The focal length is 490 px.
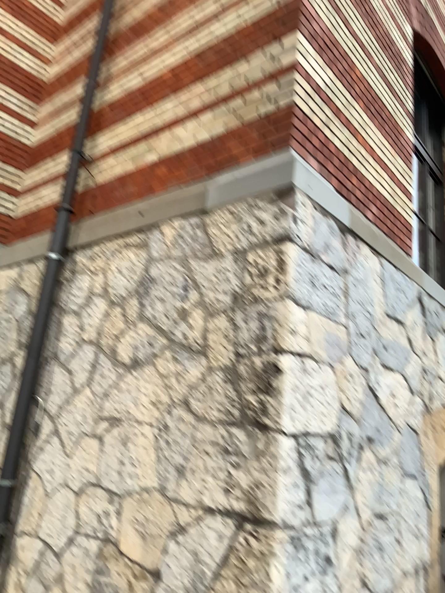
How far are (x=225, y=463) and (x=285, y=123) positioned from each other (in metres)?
1.90

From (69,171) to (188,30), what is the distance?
1440mm

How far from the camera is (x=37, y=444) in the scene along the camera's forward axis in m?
3.33

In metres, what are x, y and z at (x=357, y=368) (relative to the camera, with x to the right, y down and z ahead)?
(0.78, 0.45, 2.84)

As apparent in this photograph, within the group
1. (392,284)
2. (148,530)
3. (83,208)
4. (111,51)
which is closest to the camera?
(148,530)

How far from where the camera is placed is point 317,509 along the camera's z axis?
2.37m

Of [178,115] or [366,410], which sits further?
[178,115]

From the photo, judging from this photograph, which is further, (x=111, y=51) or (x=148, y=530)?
(x=111, y=51)

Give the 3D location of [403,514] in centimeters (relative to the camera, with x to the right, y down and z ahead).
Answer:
(115, 142, 312)

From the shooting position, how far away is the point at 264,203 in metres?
2.65

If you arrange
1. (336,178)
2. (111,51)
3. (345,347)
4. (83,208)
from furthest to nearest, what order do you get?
(111,51), (83,208), (336,178), (345,347)

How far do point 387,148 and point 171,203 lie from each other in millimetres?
1952

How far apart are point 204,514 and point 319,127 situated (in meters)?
2.29

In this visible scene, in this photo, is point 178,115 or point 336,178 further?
point 178,115

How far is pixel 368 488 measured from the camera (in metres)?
2.77

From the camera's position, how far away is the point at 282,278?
2.38m

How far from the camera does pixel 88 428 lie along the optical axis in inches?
119

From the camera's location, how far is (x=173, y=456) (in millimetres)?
2480

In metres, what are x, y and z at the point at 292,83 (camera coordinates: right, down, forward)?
(0.42, -1.23, 2.92)

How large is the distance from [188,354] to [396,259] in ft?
5.60

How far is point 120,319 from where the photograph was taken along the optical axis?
10.1 ft

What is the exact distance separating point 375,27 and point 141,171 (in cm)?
234

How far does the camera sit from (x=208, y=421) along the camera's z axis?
2.41 metres
